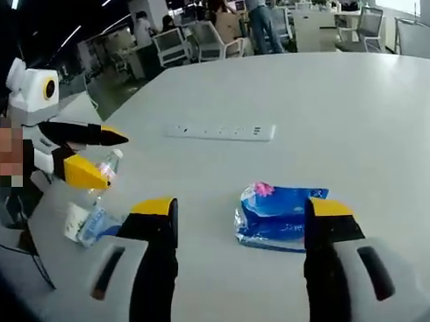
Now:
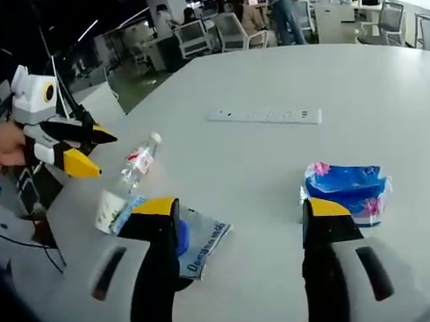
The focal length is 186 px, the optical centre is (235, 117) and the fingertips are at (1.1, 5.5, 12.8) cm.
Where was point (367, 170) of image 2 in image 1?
[313, 193]
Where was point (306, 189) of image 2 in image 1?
[243, 211]
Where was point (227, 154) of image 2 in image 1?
[178, 171]
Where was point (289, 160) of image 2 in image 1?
[234, 179]
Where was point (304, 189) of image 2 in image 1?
[239, 212]
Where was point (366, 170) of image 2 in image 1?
[312, 193]
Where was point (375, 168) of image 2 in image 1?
[322, 191]
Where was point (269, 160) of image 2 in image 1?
[215, 178]
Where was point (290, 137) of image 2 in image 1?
[239, 155]
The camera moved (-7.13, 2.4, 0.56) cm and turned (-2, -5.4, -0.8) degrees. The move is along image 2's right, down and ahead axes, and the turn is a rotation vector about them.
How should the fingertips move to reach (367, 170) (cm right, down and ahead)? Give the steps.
Same point in image 1: (313, 193)
Lens distortion: too large to triangulate
Depth by eye: about 23.8 cm
Right of the camera: about 21.5 cm
Down from the camera: about 8.7 cm
From the fingertips = (right, down, depth) - fingertips = (21.5, 8.7, 23.8) - (1.1, 5.5, 12.8) = (20.4, 3.2, 11.0) cm
Between the fingers? no
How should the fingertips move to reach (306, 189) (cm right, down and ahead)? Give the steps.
Same point in image 1: (243, 211)
Lens distortion: too large to triangulate
Depth by eye: about 24.4 cm
Right of the camera: about 10.5 cm
Down from the camera: about 10.5 cm
From the fingertips = (right, down, depth) - fingertips = (10.5, 10.5, 24.4) - (1.1, 5.5, 12.8) = (9.4, 5.0, 11.6) cm
Between the fingers? no
